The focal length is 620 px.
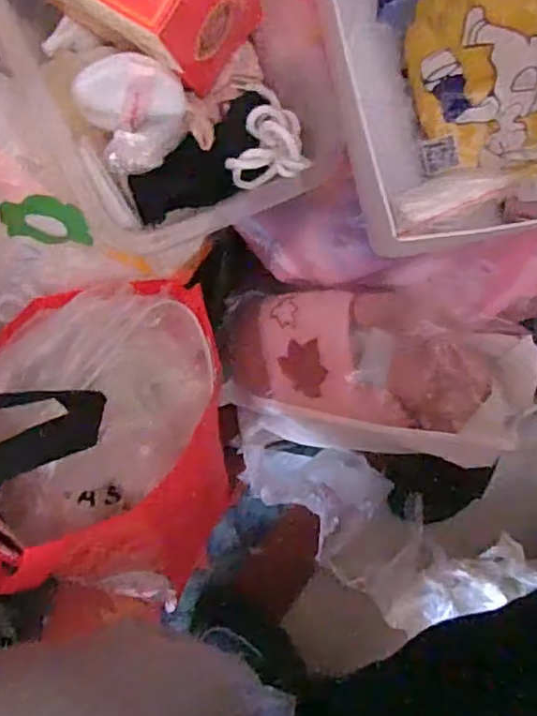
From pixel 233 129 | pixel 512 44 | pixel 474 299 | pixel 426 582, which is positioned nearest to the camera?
pixel 512 44

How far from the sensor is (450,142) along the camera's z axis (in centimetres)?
39.9

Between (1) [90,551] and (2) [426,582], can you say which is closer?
(1) [90,551]

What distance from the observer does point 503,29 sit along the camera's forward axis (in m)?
0.384

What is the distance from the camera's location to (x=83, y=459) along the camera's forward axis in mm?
437

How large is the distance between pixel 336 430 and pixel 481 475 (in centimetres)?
17.5

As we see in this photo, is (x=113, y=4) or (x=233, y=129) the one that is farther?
(x=233, y=129)

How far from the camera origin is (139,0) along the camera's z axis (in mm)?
310

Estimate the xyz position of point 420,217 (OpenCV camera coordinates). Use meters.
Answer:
(0.078, -0.072, 0.314)

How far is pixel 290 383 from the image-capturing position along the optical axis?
564 mm

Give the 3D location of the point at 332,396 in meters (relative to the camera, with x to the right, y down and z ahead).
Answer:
(0.056, 0.034, 0.545)

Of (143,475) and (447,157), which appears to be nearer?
(447,157)

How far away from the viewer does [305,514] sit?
0.641 metres

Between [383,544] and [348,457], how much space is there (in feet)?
0.305

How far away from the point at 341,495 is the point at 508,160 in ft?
1.227

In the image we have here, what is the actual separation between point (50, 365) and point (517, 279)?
14.57 inches

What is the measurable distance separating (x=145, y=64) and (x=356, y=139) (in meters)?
0.158

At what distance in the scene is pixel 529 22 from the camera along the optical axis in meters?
0.384

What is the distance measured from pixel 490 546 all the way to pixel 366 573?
125 millimetres

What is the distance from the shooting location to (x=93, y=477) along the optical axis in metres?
0.441

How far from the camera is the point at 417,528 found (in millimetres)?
625

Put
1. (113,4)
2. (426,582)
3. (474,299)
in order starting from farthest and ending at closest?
(426,582) → (474,299) → (113,4)

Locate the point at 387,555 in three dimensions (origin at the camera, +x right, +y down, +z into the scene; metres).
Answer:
(0.119, 0.196, 0.633)
